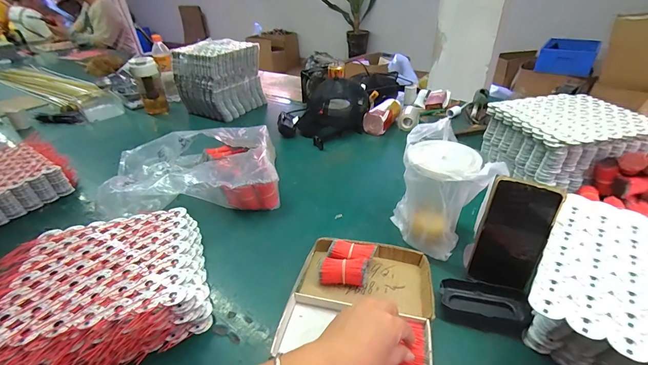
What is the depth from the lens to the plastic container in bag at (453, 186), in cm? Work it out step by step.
Edges: (476, 150), (407, 244)
Actual size parallel to the image plane ≈ 19.0 cm
Size in pixels = √((476 - 407)² + (244 - 150)²) = 117 px
Focal length ≈ 310 px
Distance = focal length × actual size / size in pixels = 310 × 19.0 / 117 = 50.3 cm
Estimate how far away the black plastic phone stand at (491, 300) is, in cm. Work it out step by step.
Edges: (439, 290), (530, 310)
Actual size parallel to the image plane ≈ 13.2 cm
Size in pixels = √((530 - 439)² + (310 - 290)²) = 93 px
Distance = focal length × actual size / size in pixels = 310 × 13.2 / 93 = 44.0 cm
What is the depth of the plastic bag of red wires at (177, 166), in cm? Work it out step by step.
Edges: (98, 188), (278, 179)
Actual size parallel to the image plane ≈ 41.3 cm
Size in pixels = √((278 - 98)² + (188 - 179)²) = 180 px
Distance = focal length × actual size / size in pixels = 310 × 41.3 / 180 = 71.1 cm
